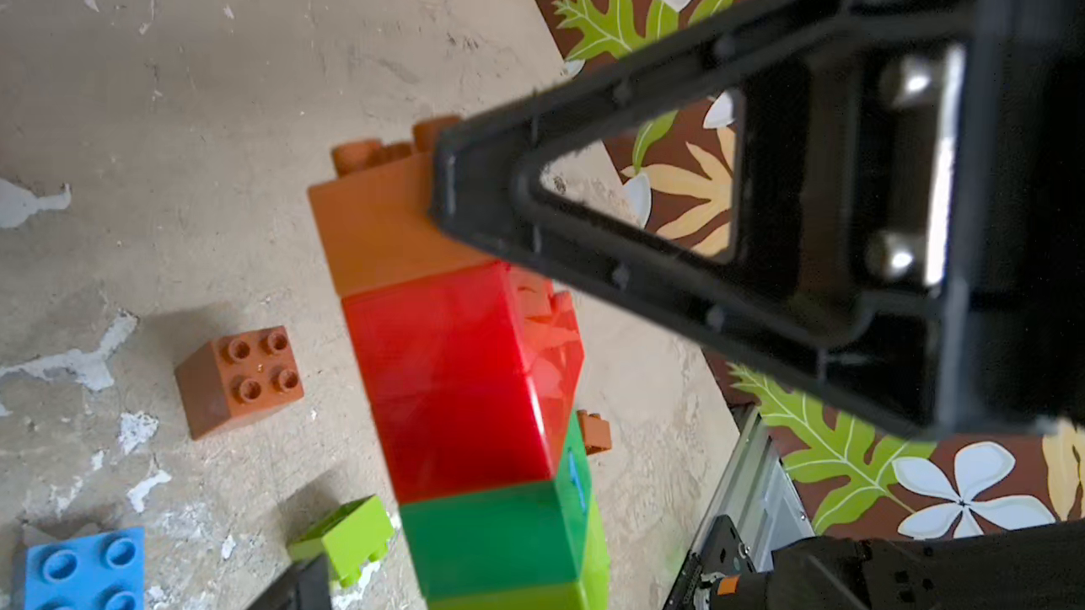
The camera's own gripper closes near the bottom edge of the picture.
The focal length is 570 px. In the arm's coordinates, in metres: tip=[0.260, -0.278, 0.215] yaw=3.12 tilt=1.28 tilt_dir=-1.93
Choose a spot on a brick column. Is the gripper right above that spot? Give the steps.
Brick column: at (465, 403)
Spot straight below the gripper: (483, 604)
Error right in the image ≈ -0.022 m
Error up in the image ≈ 0.026 m
Image right, in the arm's axes = (cos(yaw), sin(yaw)) = (cos(3.12), sin(3.12)) = (-1.000, 0.022)
Image up, in the arm's axes = (-sin(yaw), cos(yaw)) = (-0.022, -1.000)
Move = error right × image right + error up × image up = -0.022 × (-1.000, 0.022) + 0.026 × (-0.022, -1.000) = (0.021, -0.026) m
Goal = tip + move = (0.260, -0.278) + (0.021, -0.026) = (0.281, -0.304) m
Distance to move = √(0.021² + (-0.026)²) = 0.033 m
Lined up (within 0.02 m)? 0.033 ≥ 0.02, so no
